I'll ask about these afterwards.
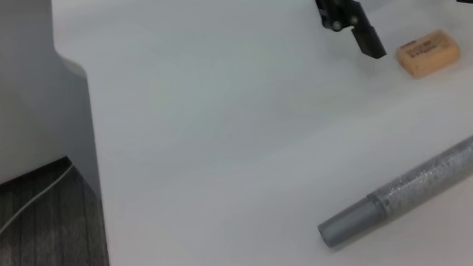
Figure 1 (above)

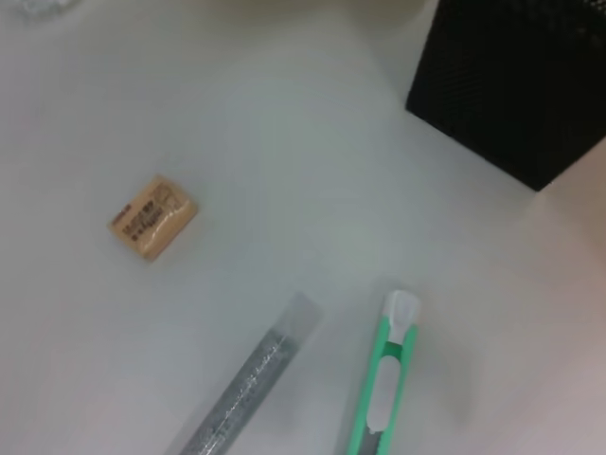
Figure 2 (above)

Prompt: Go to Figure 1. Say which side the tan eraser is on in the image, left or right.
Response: right

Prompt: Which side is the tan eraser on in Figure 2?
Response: left

